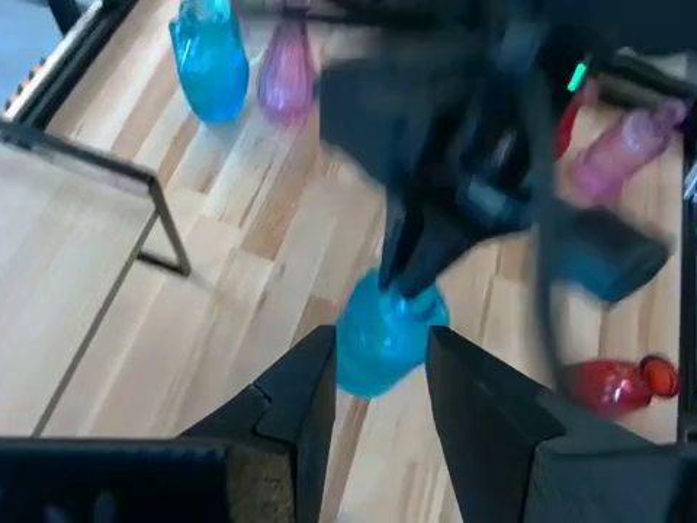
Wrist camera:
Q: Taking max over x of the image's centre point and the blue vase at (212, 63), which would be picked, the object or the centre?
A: The centre
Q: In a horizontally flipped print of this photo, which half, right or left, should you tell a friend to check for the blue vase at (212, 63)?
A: Right
